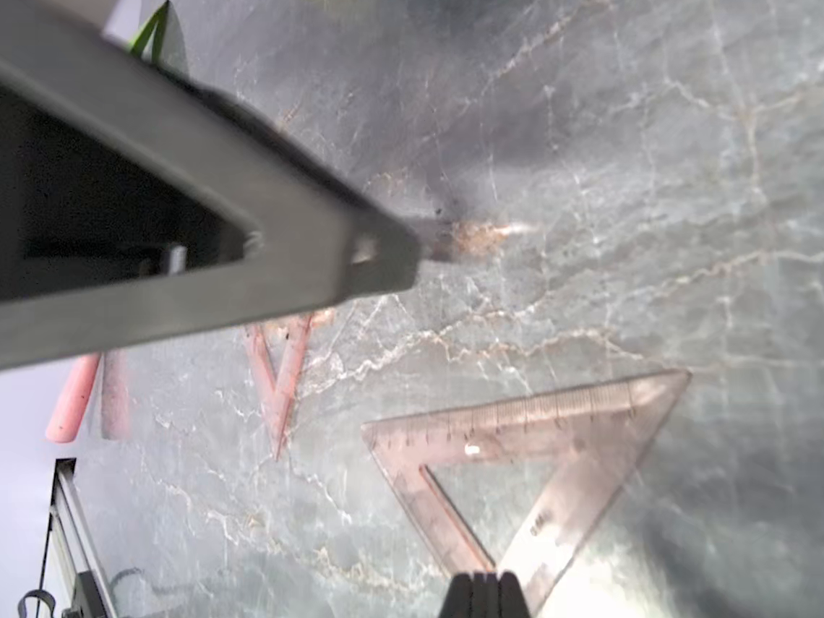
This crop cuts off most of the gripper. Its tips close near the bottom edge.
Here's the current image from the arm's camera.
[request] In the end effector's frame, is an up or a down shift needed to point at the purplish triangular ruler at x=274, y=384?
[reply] Down.
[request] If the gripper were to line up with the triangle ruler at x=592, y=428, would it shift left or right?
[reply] Right.
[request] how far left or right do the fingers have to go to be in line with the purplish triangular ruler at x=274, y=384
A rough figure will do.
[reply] Left by 10 cm.
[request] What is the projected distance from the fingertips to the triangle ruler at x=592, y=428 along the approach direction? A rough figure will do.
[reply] Approximately 3 cm.
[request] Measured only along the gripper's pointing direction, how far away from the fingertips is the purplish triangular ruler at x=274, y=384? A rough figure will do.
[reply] Approximately 13 cm.
